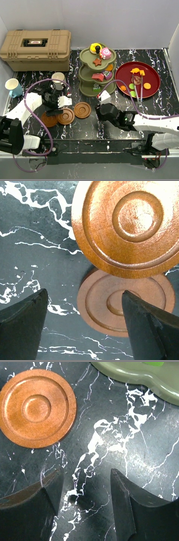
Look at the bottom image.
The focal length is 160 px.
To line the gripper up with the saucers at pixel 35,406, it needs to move 7.1 cm to the left.
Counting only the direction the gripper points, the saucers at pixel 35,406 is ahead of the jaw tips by 10.9 cm.
